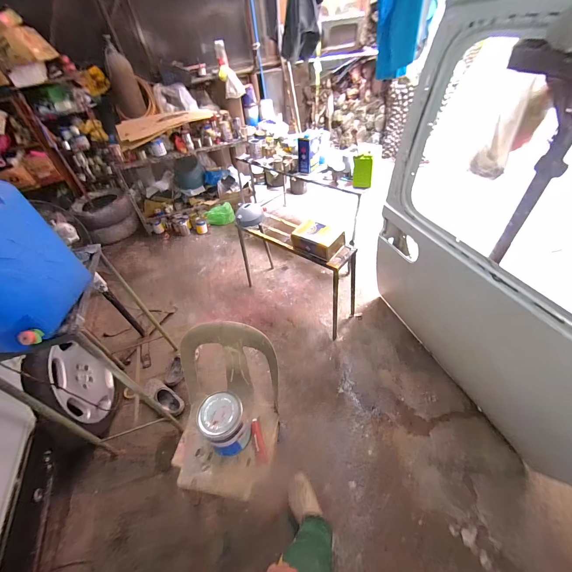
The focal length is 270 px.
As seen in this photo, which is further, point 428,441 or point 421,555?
point 428,441

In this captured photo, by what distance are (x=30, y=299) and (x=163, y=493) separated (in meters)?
1.030

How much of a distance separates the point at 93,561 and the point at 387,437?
138.7 cm

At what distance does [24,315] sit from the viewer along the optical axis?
74.3 cm

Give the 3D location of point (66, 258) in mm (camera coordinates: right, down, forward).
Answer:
(-707, -88, 874)

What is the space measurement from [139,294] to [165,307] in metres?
0.292

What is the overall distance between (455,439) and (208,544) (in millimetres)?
1203

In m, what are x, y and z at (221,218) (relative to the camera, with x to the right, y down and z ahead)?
(-0.645, -0.671, 2.694)

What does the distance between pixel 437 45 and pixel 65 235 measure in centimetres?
175.7

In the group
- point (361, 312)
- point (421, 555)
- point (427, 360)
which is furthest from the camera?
point (361, 312)

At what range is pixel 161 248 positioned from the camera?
8.395ft

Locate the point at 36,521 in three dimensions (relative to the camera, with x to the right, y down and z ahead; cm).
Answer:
(-85.6, 80.8, 92.9)

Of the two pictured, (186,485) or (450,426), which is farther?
(450,426)

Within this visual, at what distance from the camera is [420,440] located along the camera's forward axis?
133.0 cm

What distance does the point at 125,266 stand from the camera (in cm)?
242.2

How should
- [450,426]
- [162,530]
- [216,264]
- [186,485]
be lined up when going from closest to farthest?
1. [186,485]
2. [162,530]
3. [450,426]
4. [216,264]

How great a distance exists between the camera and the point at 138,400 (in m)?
1.374

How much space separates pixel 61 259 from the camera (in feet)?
2.794

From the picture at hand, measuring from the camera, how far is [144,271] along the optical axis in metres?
2.373

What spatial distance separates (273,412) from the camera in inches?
42.78

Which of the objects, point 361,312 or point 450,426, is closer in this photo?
point 450,426

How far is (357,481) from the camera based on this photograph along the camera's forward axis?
124.2 cm

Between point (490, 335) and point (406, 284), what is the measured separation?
0.526m
